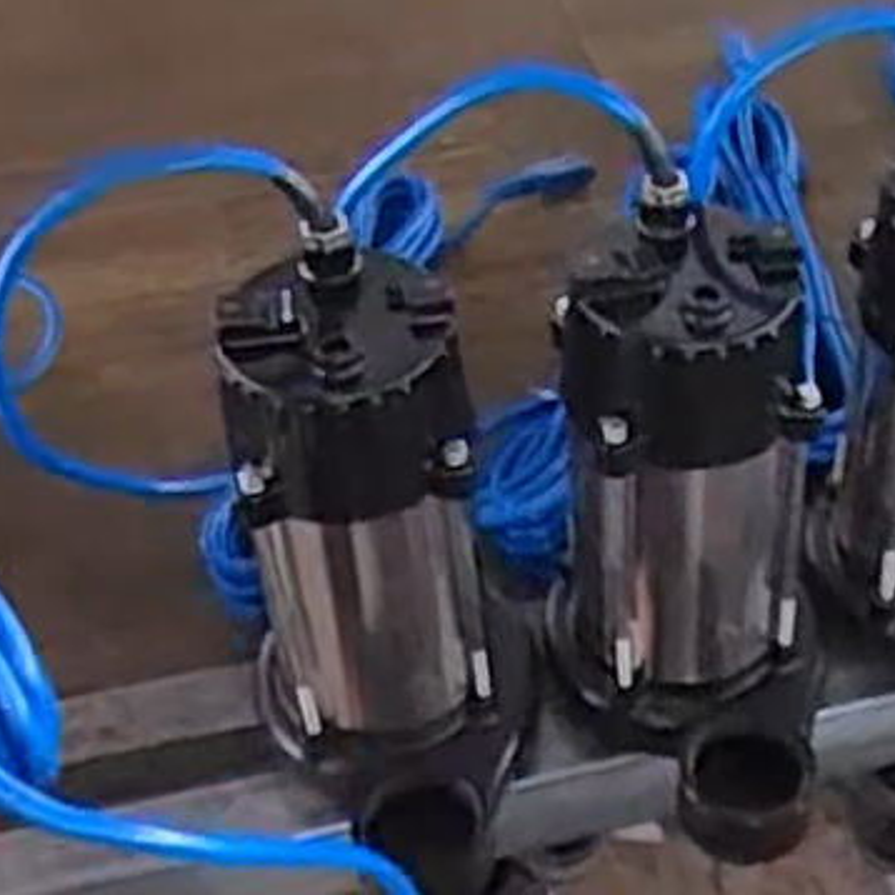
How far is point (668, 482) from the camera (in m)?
0.60
